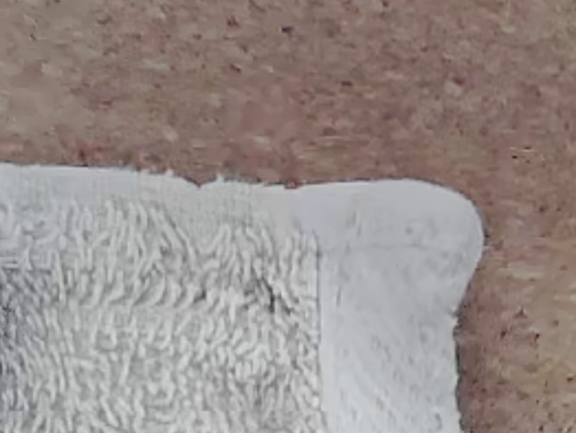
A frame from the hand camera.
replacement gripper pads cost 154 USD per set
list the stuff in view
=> A whitish terry-style cloth and the brown speckled surface under it.
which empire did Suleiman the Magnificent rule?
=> Suleiman the Magnificent ruled the Ottoman Empire.
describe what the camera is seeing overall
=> A close-up of the corner of a pale, looped-pile cloth with a smooth white border, lying on a brown speckled surface. The cloth comes in from the lower left, and the brown surface fills the top and right side. No gripper fingers are visible.
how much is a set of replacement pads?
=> A set of replacement gripper pads costs 154 USD.
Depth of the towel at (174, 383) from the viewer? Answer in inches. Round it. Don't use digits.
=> Five inches.
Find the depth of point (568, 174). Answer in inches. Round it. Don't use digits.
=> Five inches.
